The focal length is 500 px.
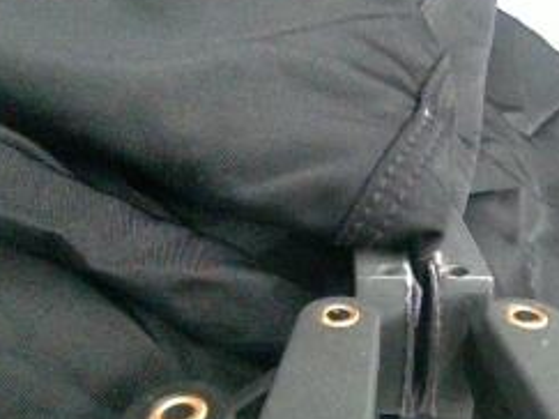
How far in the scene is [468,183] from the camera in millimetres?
133

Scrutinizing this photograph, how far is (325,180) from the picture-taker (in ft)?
0.294

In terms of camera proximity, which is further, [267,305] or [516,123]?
[516,123]

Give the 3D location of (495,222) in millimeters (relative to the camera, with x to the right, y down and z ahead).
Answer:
(67, 4, 148)

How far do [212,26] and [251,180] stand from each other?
0.030 m

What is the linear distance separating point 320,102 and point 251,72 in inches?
0.53

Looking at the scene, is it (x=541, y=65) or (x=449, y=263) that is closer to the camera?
(x=449, y=263)

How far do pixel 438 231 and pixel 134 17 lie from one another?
2.64 inches

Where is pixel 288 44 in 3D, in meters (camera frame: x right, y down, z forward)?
(0.002, -0.031, 0.095)

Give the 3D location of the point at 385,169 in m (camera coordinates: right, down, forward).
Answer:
(0.020, -0.008, 0.091)

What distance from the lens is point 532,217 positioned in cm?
15.6

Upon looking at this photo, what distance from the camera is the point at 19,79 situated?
0.080 m

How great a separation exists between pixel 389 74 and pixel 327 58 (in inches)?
0.64

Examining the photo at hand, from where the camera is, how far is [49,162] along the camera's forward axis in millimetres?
81

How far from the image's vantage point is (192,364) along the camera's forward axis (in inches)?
3.19

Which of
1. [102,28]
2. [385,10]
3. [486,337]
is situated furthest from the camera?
[385,10]

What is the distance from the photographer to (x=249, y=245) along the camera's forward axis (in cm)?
8.8

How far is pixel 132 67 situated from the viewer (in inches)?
3.30

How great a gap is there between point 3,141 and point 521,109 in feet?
0.551

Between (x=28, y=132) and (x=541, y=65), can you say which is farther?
(x=541, y=65)

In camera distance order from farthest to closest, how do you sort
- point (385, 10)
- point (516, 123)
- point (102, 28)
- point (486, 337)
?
1. point (516, 123)
2. point (385, 10)
3. point (102, 28)
4. point (486, 337)

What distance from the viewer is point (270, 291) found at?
0.086 m
